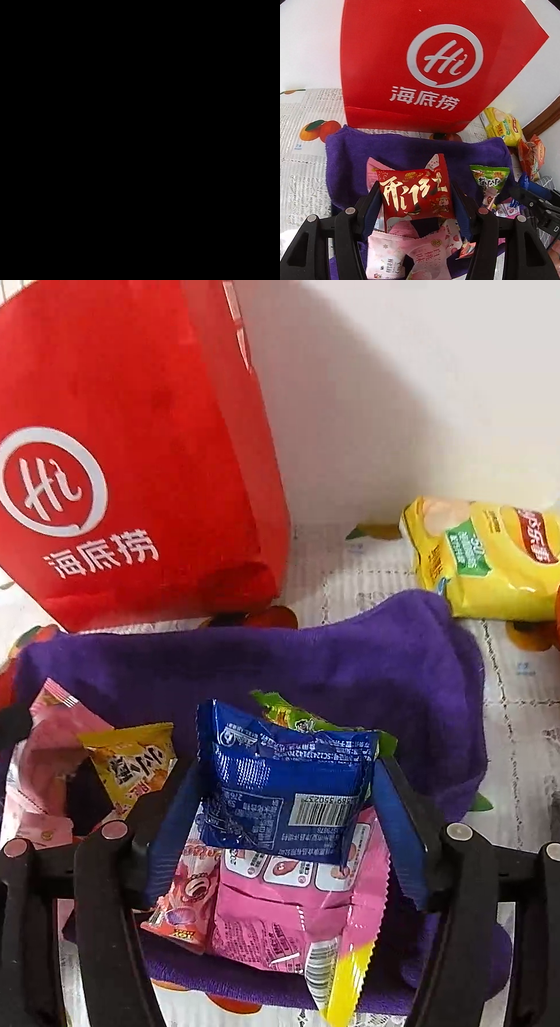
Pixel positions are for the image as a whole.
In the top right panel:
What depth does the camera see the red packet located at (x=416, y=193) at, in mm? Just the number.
95

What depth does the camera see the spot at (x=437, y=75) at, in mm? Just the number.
148

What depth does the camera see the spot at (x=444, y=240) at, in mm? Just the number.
125

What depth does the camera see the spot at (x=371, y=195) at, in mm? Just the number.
86

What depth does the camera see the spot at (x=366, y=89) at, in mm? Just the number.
155

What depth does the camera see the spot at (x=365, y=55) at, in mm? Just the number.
115

